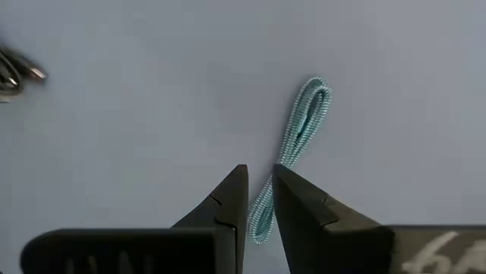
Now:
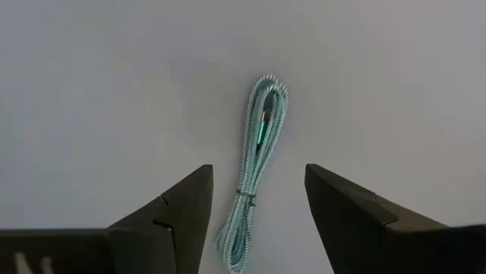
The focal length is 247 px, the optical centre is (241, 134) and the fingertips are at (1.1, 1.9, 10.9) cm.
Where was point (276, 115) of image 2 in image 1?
[319, 110]
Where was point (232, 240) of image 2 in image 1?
[259, 215]
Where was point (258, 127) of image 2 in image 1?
[301, 119]
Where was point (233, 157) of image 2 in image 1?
[274, 142]
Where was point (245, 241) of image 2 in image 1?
[272, 216]
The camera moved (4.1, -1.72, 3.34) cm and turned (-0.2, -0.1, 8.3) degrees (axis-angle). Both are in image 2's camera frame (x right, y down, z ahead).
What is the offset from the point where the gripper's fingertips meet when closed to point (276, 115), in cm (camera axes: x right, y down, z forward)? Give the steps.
Same point in image 1: (319, 110)
Lens distortion: small
With the camera's turn undone = (319, 110) rotated by (0.2, 0.1, -8.3) degrees = (315, 98)
Shift in x = 315 - 276 = 39 px
Pixels from centre = 315 - 241 = 74 px
Depth = (focal length * move right - pixels from centre * move ahead) / shift = (247 * 4.1 - 74 * 3.34) / 39 = (1012.7 - 247.16) / 39 = 765.54 / 39 = 19.6 cm
Right of the camera = (x - centre x) * depth / focal length = (276 - 241) * 19.6 / 247 = 2.8 cm
Down from the camera = (y - centre y) * depth / focal length = (115 - 134) * 19.6 / 247 = -1.5 cm
Offset = (right, down, depth) - fingertips = (2.8, -1.5, 19.6) - (1.1, 1.9, 10.9) = (1.7, -3.4, 8.7) cm
If I closed now, would that point be between the fingertips? no
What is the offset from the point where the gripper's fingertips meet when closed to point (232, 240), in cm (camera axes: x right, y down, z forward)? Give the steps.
Same point in image 1: (259, 215)
Lens distortion: small
With the camera's turn undone = (259, 215) rotated by (0.2, 0.1, -8.3) degrees = (271, 211)
Shift in x = 271 - 232 = 39 px
Pixels from centre = 271 - 241 = 30 px
Depth = (focal length * move right - pixels from centre * move ahead) / shift = (247 * 4.1 - 30 * 3.34) / 39 = (1012.7 - 100.2) / 39 = 912.5 / 39 = 23.4 cm
Right of the camera = (x - centre x) * depth / focal length = (232 - 241) * 23.4 / 247 = -0.9 cm
Down from the camera = (y - centre y) * depth / focal length = (240 - 134) * 23.4 / 247 = 10.0 cm
Offset = (right, down, depth) - fingertips = (-0.9, 10.0, 23.4) - (1.1, 1.9, 10.9) = (-2.0, 8.1, 12.5) cm
If I closed now, would that point be between the fingertips? no
